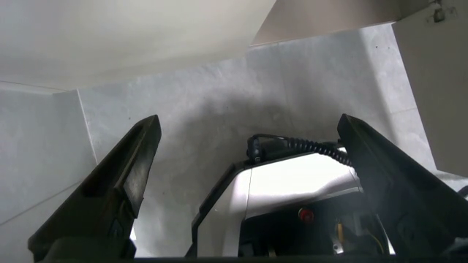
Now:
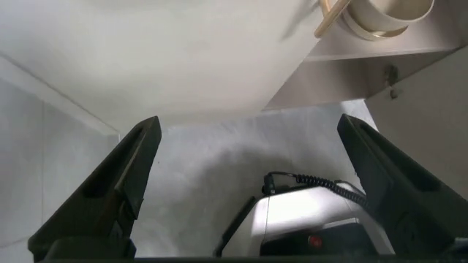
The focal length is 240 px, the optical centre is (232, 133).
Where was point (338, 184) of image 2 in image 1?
[340, 149]
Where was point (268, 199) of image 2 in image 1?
[251, 170]
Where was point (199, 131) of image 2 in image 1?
[174, 76]
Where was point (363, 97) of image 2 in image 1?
[392, 19]
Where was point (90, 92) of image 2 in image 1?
out of view
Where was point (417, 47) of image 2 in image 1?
out of view
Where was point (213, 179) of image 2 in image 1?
[195, 133]
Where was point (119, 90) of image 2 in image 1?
out of view
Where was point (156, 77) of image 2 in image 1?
out of view
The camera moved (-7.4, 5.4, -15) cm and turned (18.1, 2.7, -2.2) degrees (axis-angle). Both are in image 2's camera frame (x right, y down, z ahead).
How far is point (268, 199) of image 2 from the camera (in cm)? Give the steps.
Match in image 1: (251, 170)
Lens distortion: small
Corrected for the turn = (251, 170) rotated by (-18.1, -2.7, 2.2) degrees = (238, 255)
Parallax in y = 255 − 199 = 56 px
Pixels from centre = 255 − 133 = 122 px
Depth = (focal length × move down − pixels from centre × move ahead) / parallax = (240 × 5.4 − 122 × (-15)) / 56 = (1296 − (-1830)) / 56 = 3126 / 56 = 55.8 cm
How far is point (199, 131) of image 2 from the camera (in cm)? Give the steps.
Match in image 1: (174, 76)
Lens distortion: small
Corrected for the turn = (174, 76) rotated by (-18.1, -2.7, 2.2) degrees = (164, 150)
Parallax in x = 164 − 199 = -35 px
Pixels from centre = 164 − 232 = -68 px
Depth = (focal length × move right − pixels from centre × move ahead) / parallax = (240 × (-7.4) − (-68) × (-15)) / (-35) = (-1776 − 1020) / (-35) = -2796 / (-35) = 79.9 cm
